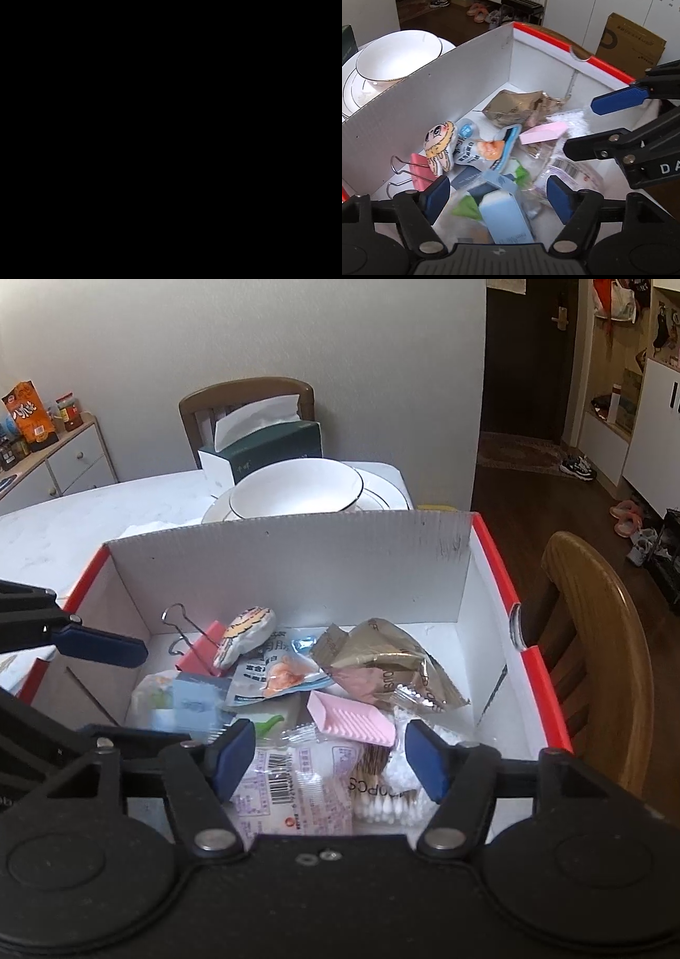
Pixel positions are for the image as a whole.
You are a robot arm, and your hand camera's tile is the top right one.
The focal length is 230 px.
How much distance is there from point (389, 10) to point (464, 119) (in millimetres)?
1076

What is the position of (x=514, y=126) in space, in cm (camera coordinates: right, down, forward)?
(0.4, -1.2, 25.5)

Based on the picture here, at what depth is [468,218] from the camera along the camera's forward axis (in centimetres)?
18.4

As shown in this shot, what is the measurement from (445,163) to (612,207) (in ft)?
0.581

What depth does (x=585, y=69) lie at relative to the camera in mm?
259

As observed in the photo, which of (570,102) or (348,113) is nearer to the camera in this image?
(348,113)

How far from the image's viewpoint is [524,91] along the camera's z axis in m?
0.354

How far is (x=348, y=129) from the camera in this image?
6.25 inches

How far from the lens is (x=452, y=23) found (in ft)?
6.592

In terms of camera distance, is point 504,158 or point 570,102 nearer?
point 504,158

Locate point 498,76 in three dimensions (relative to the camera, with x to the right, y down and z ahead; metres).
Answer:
(-0.018, -0.089, 0.328)

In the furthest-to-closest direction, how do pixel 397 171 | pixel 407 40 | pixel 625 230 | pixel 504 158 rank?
pixel 407 40 → pixel 397 171 → pixel 504 158 → pixel 625 230

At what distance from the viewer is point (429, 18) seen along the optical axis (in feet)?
6.789

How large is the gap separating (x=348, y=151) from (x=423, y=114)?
0.094 meters

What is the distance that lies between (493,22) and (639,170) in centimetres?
212.1

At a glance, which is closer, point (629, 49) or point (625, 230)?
point (625, 230)

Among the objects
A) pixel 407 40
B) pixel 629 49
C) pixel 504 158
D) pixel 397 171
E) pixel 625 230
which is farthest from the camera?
pixel 629 49

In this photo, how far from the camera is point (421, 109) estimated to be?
231 millimetres

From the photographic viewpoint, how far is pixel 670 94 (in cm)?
15.1

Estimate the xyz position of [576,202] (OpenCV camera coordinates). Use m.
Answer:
(0.030, 0.030, 0.099)

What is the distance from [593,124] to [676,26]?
1.496 meters

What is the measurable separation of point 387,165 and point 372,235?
7.53 inches

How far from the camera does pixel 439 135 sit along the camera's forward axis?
231mm
